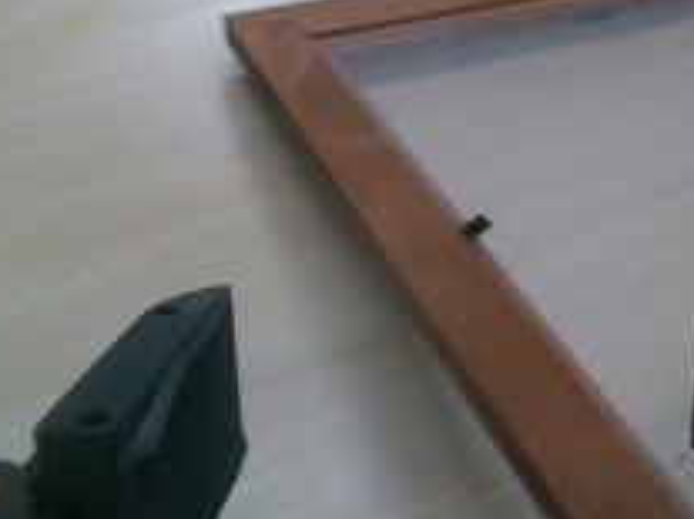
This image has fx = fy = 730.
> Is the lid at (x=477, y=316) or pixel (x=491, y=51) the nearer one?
the lid at (x=477, y=316)
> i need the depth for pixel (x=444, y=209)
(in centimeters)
roughly 17.2 cm
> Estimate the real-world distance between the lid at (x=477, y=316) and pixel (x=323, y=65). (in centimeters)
roughly 9.1 cm
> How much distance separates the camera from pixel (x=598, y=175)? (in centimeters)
roughly 21.1 cm
